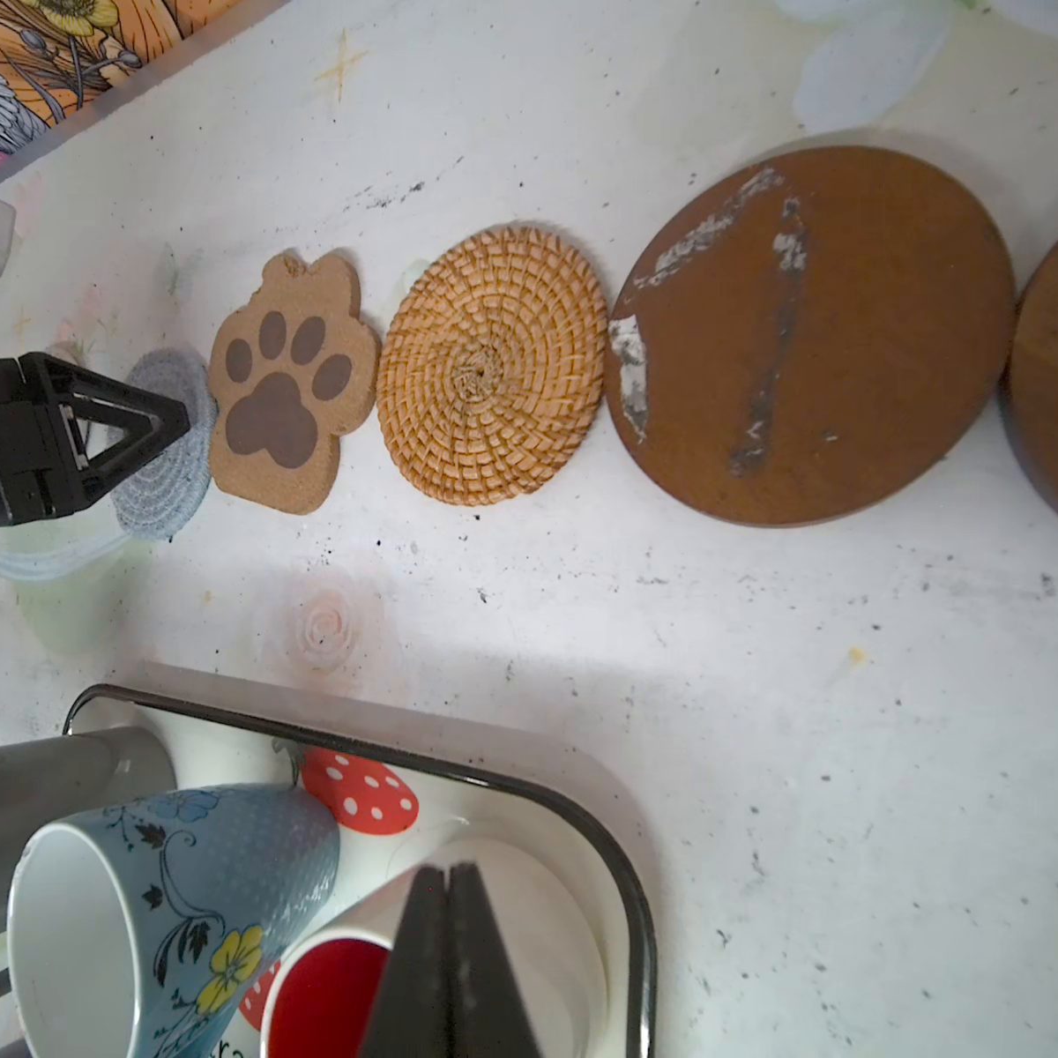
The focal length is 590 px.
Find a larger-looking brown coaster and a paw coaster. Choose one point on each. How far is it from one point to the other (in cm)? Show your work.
Larger-looking brown coaster: pixel (811, 324), depth ~ 17.9 cm
Paw coaster: pixel (294, 354), depth ~ 29.9 cm
Difference across the image ~ 18.9 cm
Depth difference = 29.9 - 17.9 = 12.0 cm
Total distance = sqrt(difference across the image**2 + depth difference**2) = sqrt(18.9**2 + 12.0**2) = 22.4 cm
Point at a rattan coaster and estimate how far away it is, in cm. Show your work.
Pixel: (494, 343)
Opposite edges: (480, 504), (502, 230)
Size in the image = sqrt((502 - 480)**2 + (504 - 230)**2) = 275 px
Real size ~ 10.6 cm
Depth = focal length * real size / size in the image = 590 * 10.6 / 275 = 22.7 cm
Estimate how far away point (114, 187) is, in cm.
40.9
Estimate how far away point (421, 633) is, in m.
0.258
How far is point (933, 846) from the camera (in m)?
0.166
